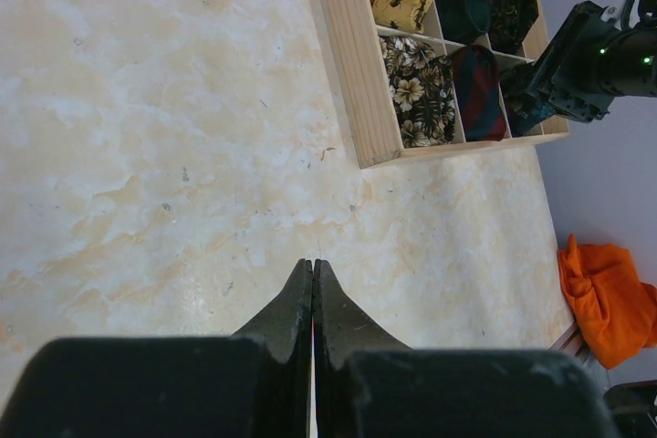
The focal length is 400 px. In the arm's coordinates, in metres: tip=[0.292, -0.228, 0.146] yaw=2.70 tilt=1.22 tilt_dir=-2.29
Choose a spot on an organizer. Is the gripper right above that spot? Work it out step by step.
Organizer: pixel (356, 32)
Where the gripper would land: (188, 290)
Gap right in the picture ≈ 0.114 m
Gap up in the picture ≈ 0.227 m
Picture right, in the arm's axes = (cos(yaw), sin(yaw)) = (cos(2.70), sin(2.70)) = (-0.904, 0.427)
Picture up, in the arm's axes = (-sin(yaw), cos(yaw)) = (-0.427, -0.904)
Move = gap right × picture right + gap up × picture up = 0.114 × (-0.904, 0.427) + 0.227 × (-0.427, -0.904) = (-0.200, -0.157) m
Goal = tip + move = (0.292, -0.228) + (-0.200, -0.157) = (0.092, -0.385) m
Distance to move = √((-0.200)² + (-0.157)²) = 0.254 m
Lined up (within 0.02 m)? 0.254 ≥ 0.02, so no
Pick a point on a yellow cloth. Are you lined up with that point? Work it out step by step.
Yellow cloth: pixel (404, 20)
Where the gripper would land: (188, 290)
Gap right in the picture ≈ 0.149 m
Gap up in the picture ≈ 0.240 m
Picture right, in the arm's axes = (cos(yaw), sin(yaw)) = (cos(2.70), sin(2.70)) = (-0.904, 0.427)
Picture up, in the arm's axes = (-sin(yaw), cos(yaw)) = (-0.427, -0.904)
Move = gap right × picture right + gap up × picture up = 0.149 × (-0.904, 0.427) + 0.240 × (-0.427, -0.904) = (-0.237, -0.153) m
Goal = tip + move = (0.292, -0.228) + (-0.237, -0.153) = (0.055, -0.381) m
Distance to move = √((-0.237)² + (-0.153)²) = 0.282 m
Lined up (within 0.02 m)? 0.282 ≥ 0.02, so no
